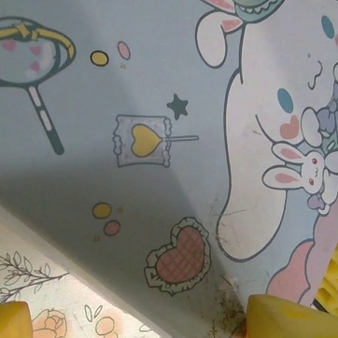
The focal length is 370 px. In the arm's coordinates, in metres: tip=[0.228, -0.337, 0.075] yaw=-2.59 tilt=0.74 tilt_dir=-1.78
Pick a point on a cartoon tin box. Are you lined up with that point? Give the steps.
Cartoon tin box: at (108, 128)
Going straight down, the gripper lands at: (137, 317)
Gap right in the picture ≈ -0.017 m
Gap up in the picture ≈ 0.045 m
Picture right, in the arm's axes = (cos(yaw), sin(yaw)) = (cos(-2.59), sin(-2.59)) = (-0.852, -0.524)
Picture up, in the arm's axes = (-sin(yaw), cos(yaw)) = (0.524, -0.852)
Move = gap right × picture right + gap up × picture up = -0.017 × (-0.852, -0.524) + 0.045 × (0.524, -0.852) = (0.038, -0.029) m
Target = tip + move = (0.228, -0.337) + (0.038, -0.029) = (0.266, -0.366) m
Distance to move = √(0.038² + (-0.029)²) = 0.048 m
Lined up (within 0.02 m)? 0.048 ≥ 0.02, so no
